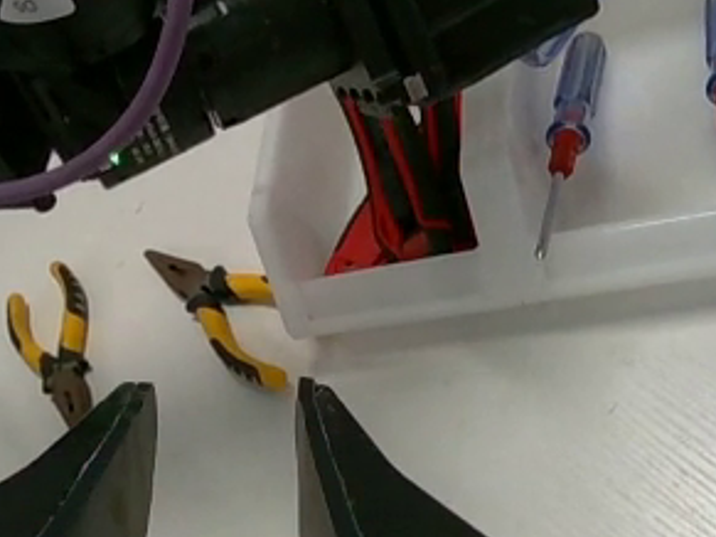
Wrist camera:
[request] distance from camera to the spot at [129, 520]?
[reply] 4 inches
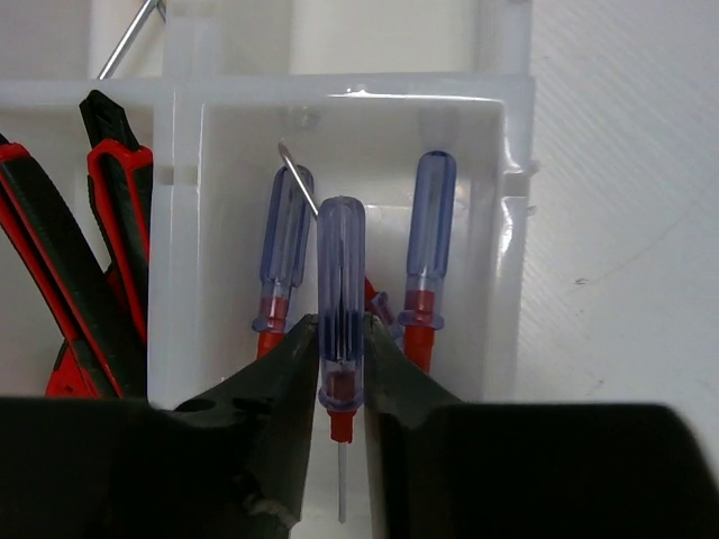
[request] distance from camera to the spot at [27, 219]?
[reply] 7 inches
